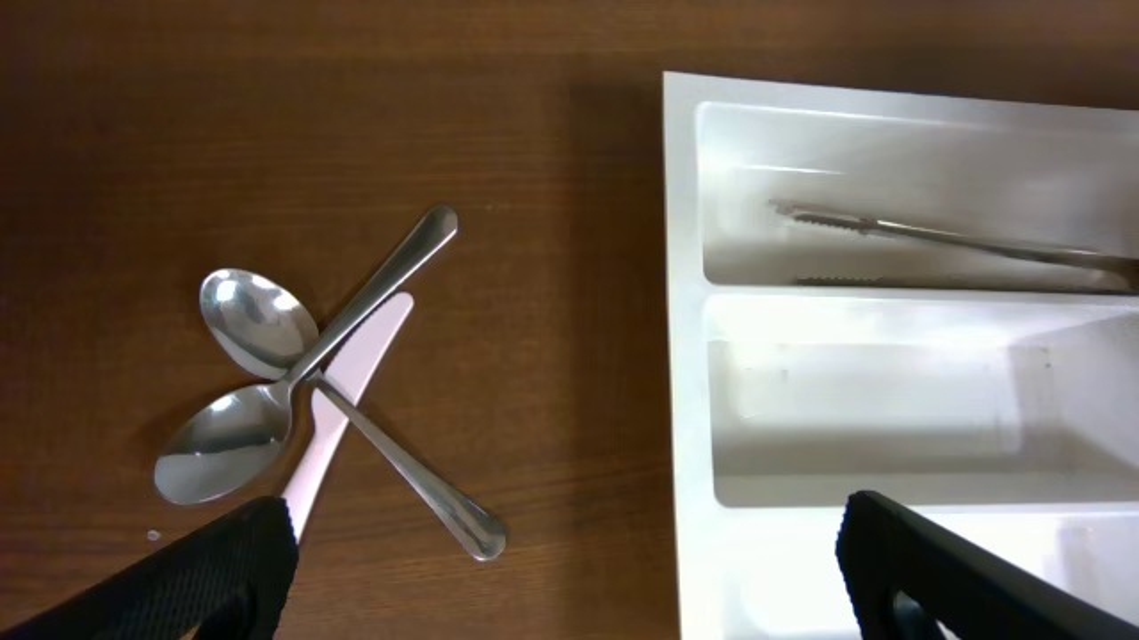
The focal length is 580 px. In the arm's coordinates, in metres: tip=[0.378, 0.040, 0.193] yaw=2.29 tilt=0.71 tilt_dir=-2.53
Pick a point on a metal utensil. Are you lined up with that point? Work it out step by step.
Metal utensil: at (258, 320)
Spot straight below the gripper: (531, 486)
Offset right in the picture ≈ -0.136 m
Offset up in the picture ≈ 0.078 m
Picture right, in the arm's axes = (cos(yaw), sin(yaw)) = (cos(2.29), sin(2.29)) = (-0.659, 0.752)
Picture up, in the arm's axes = (-sin(yaw), cos(yaw)) = (-0.752, -0.659)
Move = offset right · picture right + offset up · picture up = -0.136 · (-0.659, 0.752) + 0.078 · (-0.752, -0.659) = (0.031, -0.154) m
New position = tip + move = (0.378, 0.040) + (0.031, -0.154) = (0.409, -0.114) m
Distance to move = √(0.031² + (-0.154)²) = 0.157 m
Lined up (within 0.02 m)? 0.157 ≥ 0.02, so no
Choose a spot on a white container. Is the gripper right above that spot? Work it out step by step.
White container: at (947, 399)
Spot straight below the gripper: (531, 486)
Offset right in the picture ≈ 0.235 m
Offset up in the picture ≈ 0.048 m
Picture right, in the arm's axes = (cos(yaw), sin(yaw)) = (cos(2.29), sin(2.29)) = (-0.659, 0.752)
Picture up, in the arm's axes = (-sin(yaw), cos(yaw)) = (-0.752, -0.659)
Move = offset right · picture right + offset up · picture up = 0.235 · (-0.659, 0.752) + 0.048 · (-0.752, -0.659) = (-0.191, 0.145) m
New position = tip + move = (0.378, 0.040) + (-0.191, 0.145) = (0.187, 0.185) m
Distance to move = √((-0.191)² + 0.145²) = 0.240 m
Lined up (within 0.02 m)? 0.240 ≥ 0.02, so no
